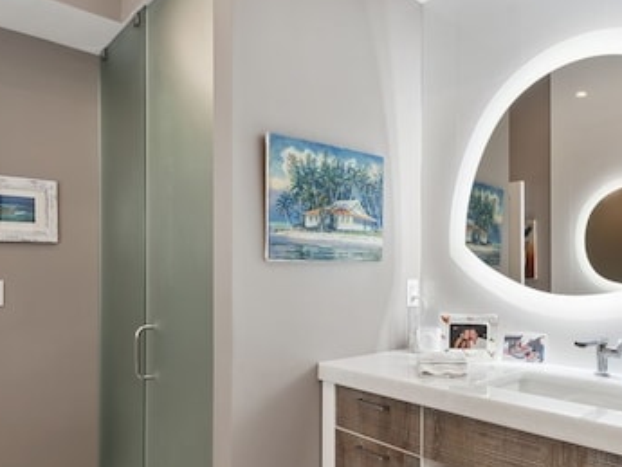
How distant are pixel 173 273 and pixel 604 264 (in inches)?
62.6

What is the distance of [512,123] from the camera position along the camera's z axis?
1.83m

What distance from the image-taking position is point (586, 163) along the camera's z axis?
163 cm

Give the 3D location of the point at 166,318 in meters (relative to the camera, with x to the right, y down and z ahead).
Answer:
(-0.55, 0.35, 2.03)

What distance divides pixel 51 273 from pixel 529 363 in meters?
2.37

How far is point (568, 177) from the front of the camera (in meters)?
1.69

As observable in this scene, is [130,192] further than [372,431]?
Yes

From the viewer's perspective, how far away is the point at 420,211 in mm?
2128

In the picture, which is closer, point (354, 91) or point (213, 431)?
point (213, 431)

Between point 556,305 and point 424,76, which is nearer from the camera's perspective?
point 556,305

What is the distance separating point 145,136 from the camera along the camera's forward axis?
2323mm

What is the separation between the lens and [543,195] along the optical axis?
1763 mm

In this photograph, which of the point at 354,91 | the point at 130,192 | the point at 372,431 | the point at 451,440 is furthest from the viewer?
the point at 130,192

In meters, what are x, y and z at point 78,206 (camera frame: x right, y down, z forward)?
(-1.16, -0.12, 2.83)

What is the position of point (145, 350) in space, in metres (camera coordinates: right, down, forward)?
(-0.67, 0.51, 2.18)

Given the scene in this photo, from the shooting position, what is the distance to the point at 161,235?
2106 millimetres

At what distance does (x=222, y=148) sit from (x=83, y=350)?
170 cm

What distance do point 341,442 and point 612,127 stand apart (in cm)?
145

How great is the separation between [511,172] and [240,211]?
3.46 ft

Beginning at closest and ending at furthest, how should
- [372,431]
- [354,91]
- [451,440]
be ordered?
[451,440] < [372,431] < [354,91]

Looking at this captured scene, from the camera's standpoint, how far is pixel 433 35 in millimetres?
2155

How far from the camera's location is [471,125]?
1965mm

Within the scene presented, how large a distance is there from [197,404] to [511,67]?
5.62 feet
